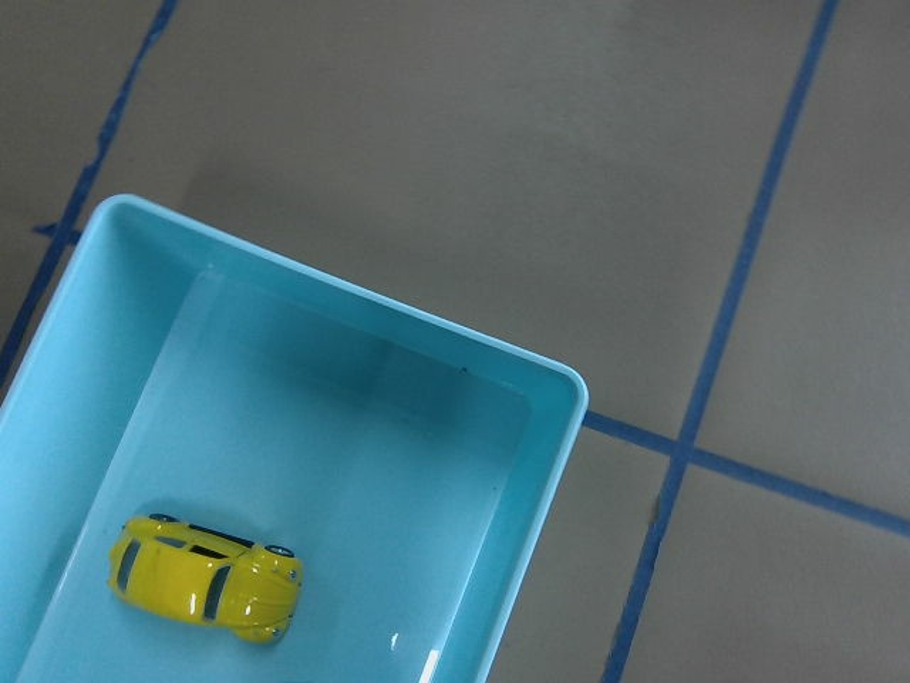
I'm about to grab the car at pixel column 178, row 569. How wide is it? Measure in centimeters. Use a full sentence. The car at pixel column 178, row 569 measures 5.0 cm across.
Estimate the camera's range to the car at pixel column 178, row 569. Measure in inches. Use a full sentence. The distance between the lens and the car at pixel column 178, row 569 is 13.5 in.
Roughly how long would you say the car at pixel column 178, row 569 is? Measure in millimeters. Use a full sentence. Lengthwise, the car at pixel column 178, row 569 comes in at around 103 mm.
